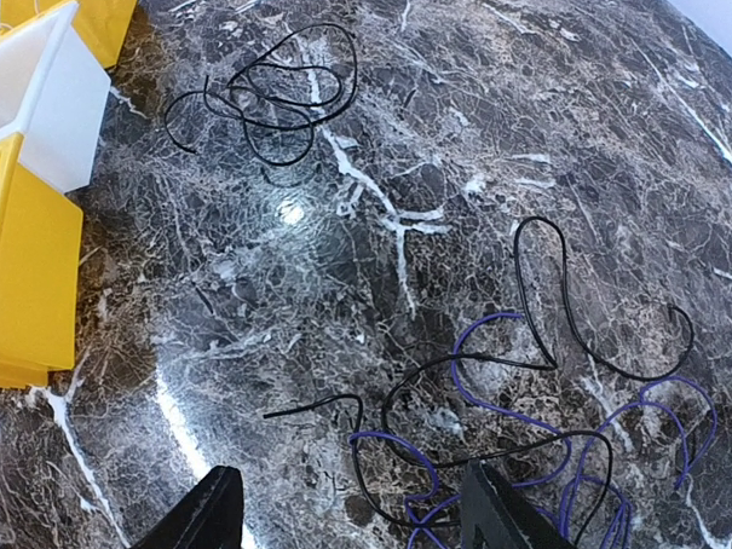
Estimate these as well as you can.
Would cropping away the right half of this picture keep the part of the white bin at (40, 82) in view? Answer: Yes
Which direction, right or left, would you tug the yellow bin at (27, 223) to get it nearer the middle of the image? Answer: Right
